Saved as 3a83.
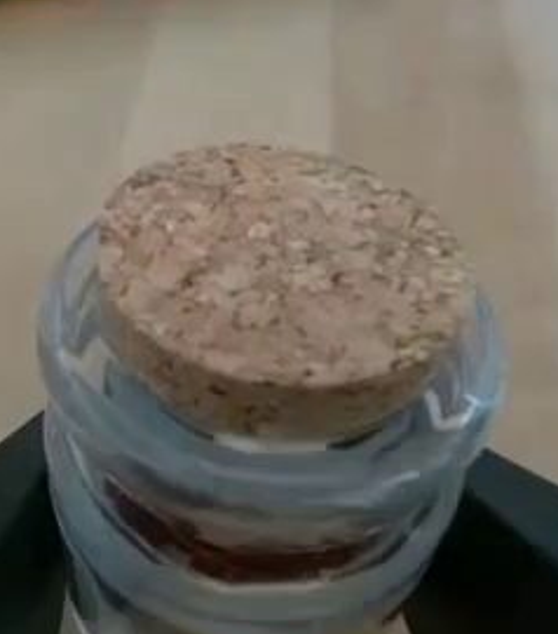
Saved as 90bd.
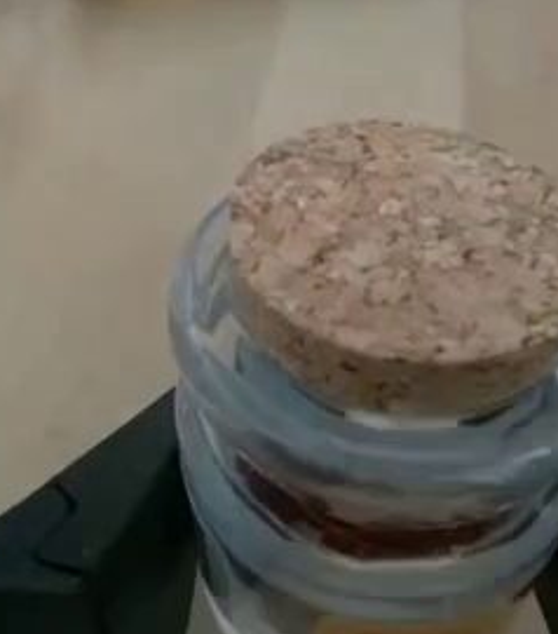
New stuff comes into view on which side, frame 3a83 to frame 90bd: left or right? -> Left.
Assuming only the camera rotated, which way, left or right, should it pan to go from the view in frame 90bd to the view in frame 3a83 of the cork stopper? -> Right.
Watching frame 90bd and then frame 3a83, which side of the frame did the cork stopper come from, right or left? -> Right.
